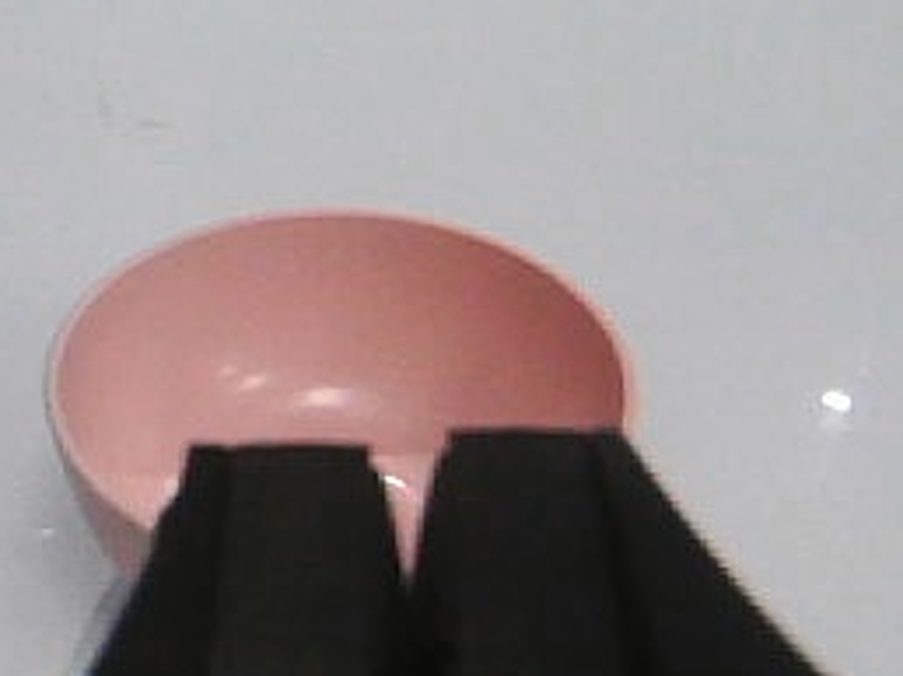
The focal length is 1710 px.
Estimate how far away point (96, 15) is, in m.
0.687
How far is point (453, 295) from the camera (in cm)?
44.2
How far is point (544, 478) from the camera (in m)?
0.112
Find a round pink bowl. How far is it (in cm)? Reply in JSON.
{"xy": [372, 330], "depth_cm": 45.2}
